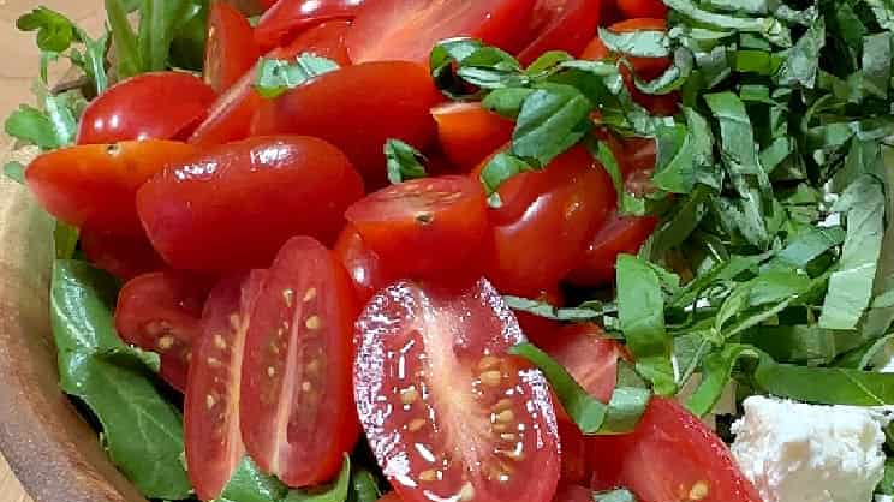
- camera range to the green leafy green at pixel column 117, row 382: 360 millimeters.
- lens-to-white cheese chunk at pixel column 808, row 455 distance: 329 millimeters.
